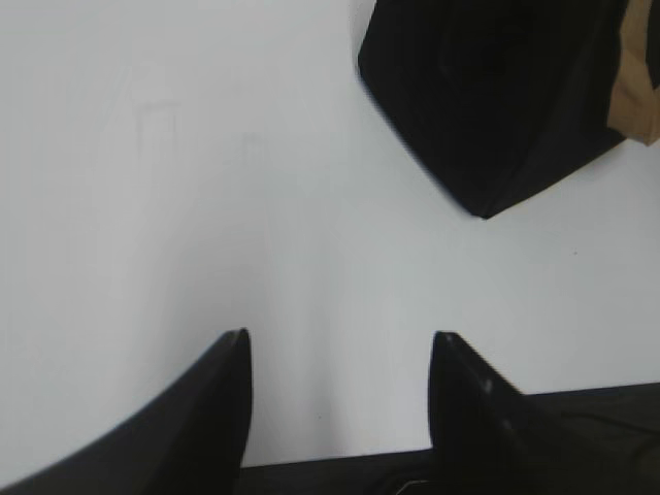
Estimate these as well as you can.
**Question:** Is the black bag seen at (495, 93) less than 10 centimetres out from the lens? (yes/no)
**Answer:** No.

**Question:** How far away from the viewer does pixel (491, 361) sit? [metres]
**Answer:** Around 0.320 metres.

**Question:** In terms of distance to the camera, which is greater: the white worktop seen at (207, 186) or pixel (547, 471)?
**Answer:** The white worktop seen at (207, 186).

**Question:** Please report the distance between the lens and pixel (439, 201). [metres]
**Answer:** Around 0.361 metres.

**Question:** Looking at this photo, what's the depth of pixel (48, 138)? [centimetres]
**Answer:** Around 38.9 centimetres.

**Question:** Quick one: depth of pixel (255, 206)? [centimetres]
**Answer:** Around 36.4 centimetres.

